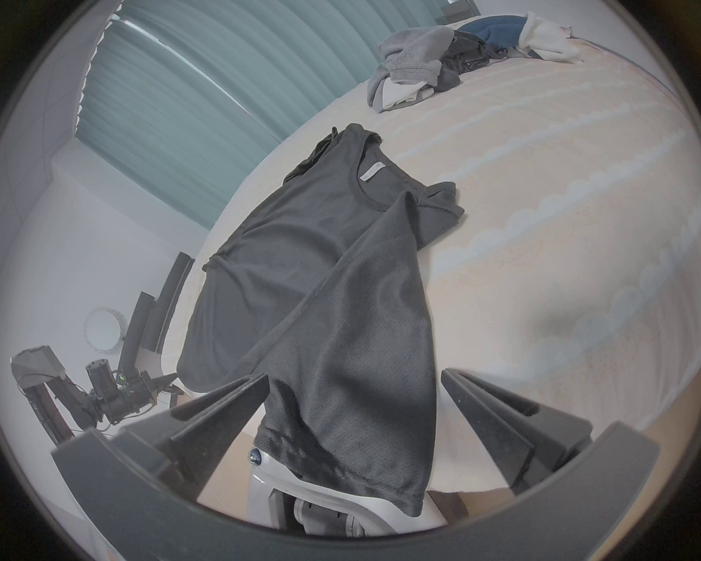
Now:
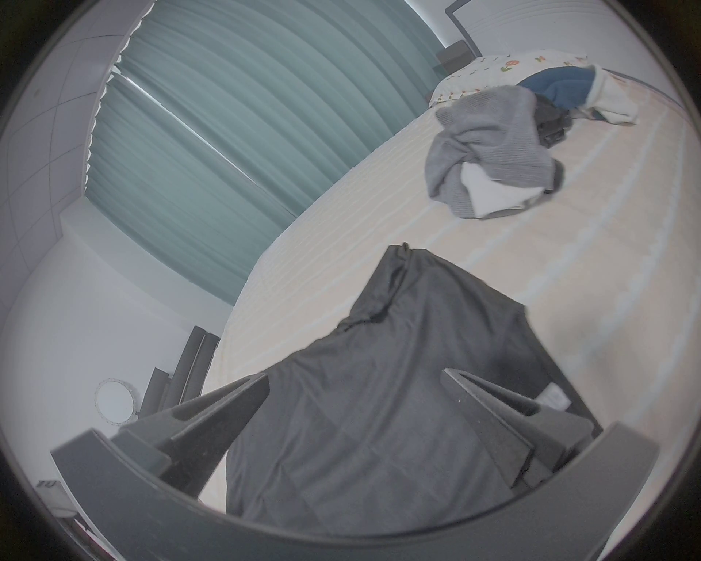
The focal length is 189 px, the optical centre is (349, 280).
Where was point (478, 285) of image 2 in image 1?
[360, 134]
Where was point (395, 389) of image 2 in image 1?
[300, 196]
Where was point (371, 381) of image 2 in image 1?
[290, 199]
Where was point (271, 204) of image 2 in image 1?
[259, 131]
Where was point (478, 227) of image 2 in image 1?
[385, 115]
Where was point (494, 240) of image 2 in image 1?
[389, 118]
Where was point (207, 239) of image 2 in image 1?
[195, 166]
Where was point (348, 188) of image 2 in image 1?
[327, 113]
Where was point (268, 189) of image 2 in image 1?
[257, 116]
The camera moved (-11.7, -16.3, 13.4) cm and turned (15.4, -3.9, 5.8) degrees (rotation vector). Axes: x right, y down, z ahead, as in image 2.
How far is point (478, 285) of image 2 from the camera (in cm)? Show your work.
Match in image 1: (360, 134)
Lens distortion: too large to triangulate
Depth by eye ≈ 17.6 cm
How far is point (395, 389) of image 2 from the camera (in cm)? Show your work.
Match in image 1: (300, 196)
Lens distortion: too large to triangulate
Depth by eye ≈ 18.4 cm
